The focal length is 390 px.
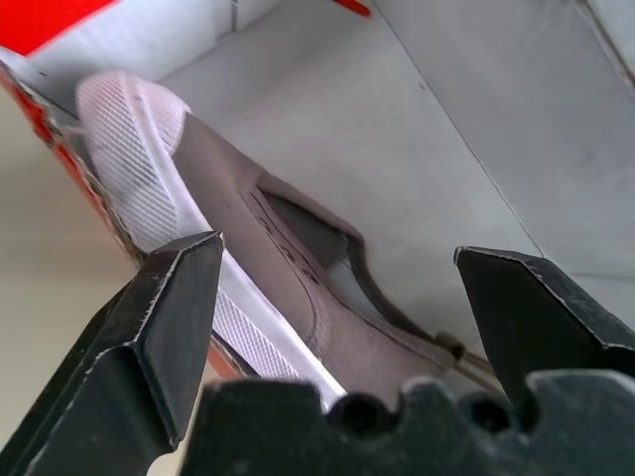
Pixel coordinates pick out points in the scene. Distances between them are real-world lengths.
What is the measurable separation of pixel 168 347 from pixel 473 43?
0.169 meters

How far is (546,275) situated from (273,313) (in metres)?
0.063

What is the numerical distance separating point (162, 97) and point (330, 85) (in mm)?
113

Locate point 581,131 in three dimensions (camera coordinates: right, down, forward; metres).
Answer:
(0.101, -0.040, 0.145)

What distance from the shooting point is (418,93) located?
0.689 feet

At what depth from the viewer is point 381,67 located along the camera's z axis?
0.208 meters

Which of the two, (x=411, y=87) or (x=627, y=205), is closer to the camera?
(x=627, y=205)

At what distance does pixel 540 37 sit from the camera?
5.23 inches

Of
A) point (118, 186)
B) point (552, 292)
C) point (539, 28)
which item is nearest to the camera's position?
point (552, 292)

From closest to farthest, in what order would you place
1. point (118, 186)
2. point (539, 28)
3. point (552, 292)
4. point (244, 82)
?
point (552, 292) → point (118, 186) → point (539, 28) → point (244, 82)

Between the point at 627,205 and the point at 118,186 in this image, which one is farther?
the point at 627,205

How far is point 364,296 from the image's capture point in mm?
194

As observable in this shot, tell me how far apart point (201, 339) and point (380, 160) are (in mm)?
147

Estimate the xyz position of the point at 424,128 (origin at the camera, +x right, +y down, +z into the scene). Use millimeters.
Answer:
(60, -59, 210)

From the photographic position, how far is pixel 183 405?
0.234ft

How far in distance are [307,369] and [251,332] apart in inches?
0.73

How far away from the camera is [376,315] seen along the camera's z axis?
195 mm

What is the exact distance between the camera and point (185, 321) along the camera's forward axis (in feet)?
0.240

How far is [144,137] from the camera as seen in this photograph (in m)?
0.095

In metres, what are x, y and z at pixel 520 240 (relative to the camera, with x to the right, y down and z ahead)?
(0.115, 0.001, 0.214)

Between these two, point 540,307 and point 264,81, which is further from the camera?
point 264,81

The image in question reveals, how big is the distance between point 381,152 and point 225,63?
89 mm

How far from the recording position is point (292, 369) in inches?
4.11
